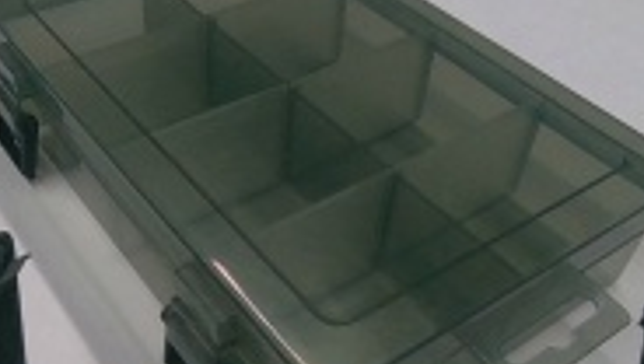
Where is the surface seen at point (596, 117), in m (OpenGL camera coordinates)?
(0.082, 0.019, -0.237)

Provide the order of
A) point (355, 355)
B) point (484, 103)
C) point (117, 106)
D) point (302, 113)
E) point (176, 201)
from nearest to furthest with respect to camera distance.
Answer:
point (355, 355), point (176, 201), point (117, 106), point (302, 113), point (484, 103)

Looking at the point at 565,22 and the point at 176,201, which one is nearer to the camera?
the point at 176,201

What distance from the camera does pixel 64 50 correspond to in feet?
0.78

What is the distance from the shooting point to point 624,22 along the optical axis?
14.76 inches

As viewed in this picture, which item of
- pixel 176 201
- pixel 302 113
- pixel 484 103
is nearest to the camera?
pixel 176 201

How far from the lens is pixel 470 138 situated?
228 millimetres

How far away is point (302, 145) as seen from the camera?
24.6 cm

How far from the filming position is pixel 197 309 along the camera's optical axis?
17.6cm

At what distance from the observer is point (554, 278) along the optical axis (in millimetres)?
191

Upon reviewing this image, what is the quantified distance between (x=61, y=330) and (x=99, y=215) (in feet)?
0.14

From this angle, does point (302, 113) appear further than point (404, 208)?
Yes

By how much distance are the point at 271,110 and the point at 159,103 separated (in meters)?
0.05

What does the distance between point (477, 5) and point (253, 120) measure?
183mm

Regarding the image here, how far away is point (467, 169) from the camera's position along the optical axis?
0.22m

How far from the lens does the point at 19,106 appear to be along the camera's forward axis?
9.45 inches

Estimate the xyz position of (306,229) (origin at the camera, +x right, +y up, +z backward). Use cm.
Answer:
(-0.4, -1.2, -19.3)

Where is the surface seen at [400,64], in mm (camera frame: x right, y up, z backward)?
(27, 40, -269)

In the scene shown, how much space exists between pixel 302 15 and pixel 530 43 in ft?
0.39

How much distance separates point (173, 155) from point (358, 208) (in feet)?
0.19

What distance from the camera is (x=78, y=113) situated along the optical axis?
0.699ft

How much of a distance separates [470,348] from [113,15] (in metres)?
0.19
